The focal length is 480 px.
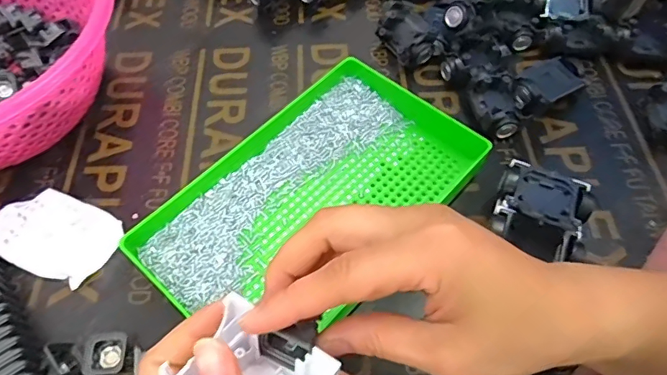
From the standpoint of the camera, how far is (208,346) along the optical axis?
19.3 centimetres

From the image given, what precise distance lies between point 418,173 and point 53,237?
28.7 centimetres

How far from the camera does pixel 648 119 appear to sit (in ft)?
1.38

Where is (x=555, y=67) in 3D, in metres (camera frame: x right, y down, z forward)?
(0.200, -0.108, 0.437)

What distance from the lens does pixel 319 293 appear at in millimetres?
190

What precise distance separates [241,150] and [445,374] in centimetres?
25.8

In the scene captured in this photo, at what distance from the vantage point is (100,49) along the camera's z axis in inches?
15.91

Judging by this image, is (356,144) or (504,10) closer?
(356,144)

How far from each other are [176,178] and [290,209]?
4.22 inches

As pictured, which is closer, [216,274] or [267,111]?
[216,274]

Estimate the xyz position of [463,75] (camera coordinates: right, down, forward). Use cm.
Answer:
(11.6, -10.0, 43.2)

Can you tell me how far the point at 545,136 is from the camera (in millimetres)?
420

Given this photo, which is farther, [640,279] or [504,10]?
[504,10]

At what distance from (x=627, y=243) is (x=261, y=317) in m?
0.31

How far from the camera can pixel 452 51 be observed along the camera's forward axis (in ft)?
1.47

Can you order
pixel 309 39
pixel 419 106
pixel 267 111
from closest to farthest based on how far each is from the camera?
pixel 419 106
pixel 267 111
pixel 309 39

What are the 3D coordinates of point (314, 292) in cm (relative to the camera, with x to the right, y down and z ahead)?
(-0.7, 4.1, 19.0)

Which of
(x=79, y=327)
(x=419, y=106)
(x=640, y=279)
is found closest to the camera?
(x=640, y=279)

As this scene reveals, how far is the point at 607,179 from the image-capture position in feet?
1.31

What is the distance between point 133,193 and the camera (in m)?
0.40

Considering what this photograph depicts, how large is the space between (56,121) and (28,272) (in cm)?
11.8

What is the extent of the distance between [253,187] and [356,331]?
0.643 feet

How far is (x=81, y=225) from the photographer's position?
14.81 inches
